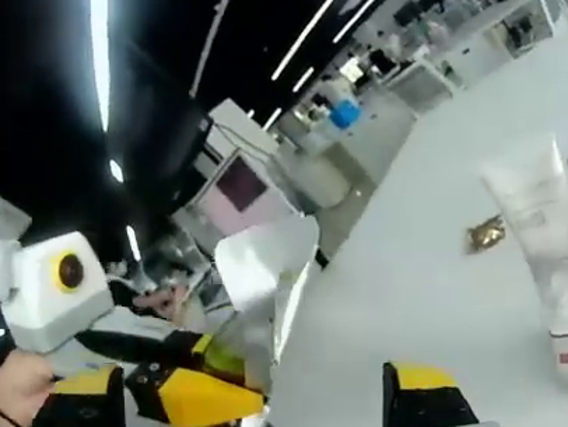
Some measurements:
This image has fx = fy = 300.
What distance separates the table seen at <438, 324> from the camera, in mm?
Somewhere near 316 millimetres.
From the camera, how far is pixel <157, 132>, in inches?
27.7 inches or so.
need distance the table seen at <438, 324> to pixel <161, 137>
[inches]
Straight line: 28.5 inches.
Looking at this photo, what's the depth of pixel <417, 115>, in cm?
The camera is 198.5 centimetres from pixel <417, 115>.
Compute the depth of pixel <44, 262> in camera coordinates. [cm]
13.0 centimetres from the camera.
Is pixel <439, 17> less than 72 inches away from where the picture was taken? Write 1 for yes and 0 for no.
0
